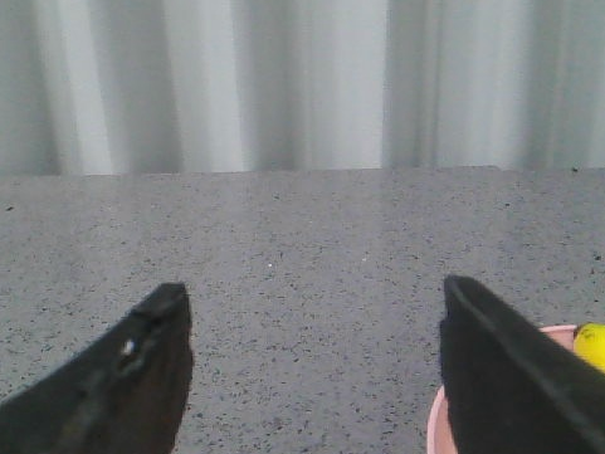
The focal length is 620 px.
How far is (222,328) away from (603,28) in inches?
19.25

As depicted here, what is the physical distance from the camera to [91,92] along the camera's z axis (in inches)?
26.03

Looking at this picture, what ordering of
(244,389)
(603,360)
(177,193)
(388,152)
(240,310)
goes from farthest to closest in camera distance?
1. (388,152)
2. (177,193)
3. (240,310)
4. (244,389)
5. (603,360)

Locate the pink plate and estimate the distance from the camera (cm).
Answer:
[443,452], 29.0 cm

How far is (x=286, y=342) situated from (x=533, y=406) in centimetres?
32.5

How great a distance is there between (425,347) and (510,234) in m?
0.18

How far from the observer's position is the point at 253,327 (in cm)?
40.9

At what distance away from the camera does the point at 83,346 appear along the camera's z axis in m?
0.40

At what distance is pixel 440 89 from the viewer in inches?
25.57

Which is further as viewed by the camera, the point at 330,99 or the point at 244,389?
the point at 330,99

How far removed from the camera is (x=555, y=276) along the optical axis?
1.524 feet

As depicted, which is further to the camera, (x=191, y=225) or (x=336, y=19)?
(x=336, y=19)

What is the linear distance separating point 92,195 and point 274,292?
0.26 m

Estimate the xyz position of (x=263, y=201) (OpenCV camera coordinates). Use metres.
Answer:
(-0.037, -0.024, 0.589)

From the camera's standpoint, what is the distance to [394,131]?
67.2 cm

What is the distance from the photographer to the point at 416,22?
0.62 meters

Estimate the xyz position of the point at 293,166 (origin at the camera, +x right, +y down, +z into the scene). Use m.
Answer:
(-0.010, -0.068, 0.691)

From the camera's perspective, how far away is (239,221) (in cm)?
55.0
